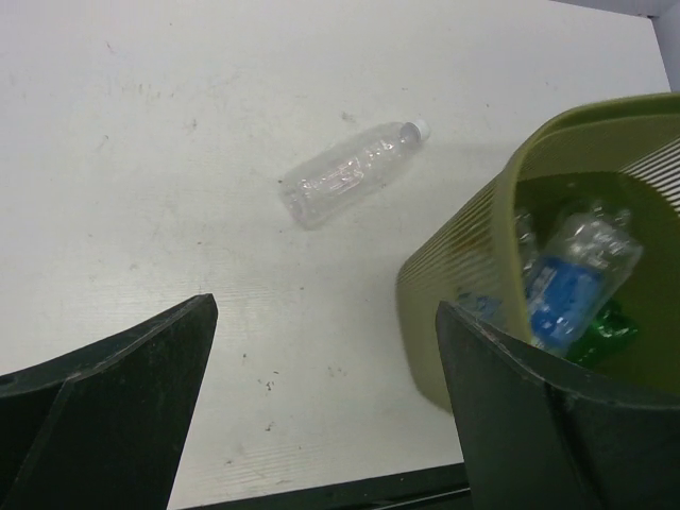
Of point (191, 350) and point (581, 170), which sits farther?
point (581, 170)

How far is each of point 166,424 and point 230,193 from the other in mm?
400

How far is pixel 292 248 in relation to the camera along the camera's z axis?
489mm

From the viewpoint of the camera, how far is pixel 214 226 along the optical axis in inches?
18.52

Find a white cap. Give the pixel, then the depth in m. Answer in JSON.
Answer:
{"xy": [423, 130], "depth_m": 0.530}

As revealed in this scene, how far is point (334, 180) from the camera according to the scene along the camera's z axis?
519mm

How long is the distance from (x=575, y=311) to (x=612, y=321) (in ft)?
0.223

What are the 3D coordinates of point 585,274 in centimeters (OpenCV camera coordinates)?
(19.6, 1.2, 32.7)

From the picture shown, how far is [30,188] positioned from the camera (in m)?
0.428

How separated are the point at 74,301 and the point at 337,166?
32.7 centimetres

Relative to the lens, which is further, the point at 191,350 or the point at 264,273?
the point at 264,273

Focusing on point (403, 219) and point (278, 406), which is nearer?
point (278, 406)

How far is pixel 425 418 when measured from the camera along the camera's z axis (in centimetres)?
48.5

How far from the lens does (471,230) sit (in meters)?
0.280

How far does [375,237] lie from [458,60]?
31.9 centimetres

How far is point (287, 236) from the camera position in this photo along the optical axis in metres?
0.491

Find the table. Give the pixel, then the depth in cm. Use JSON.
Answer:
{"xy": [324, 320], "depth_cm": 48.0}

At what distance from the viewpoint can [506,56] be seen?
648mm

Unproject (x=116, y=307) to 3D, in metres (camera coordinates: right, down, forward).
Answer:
(-0.227, 0.049, 0.425)
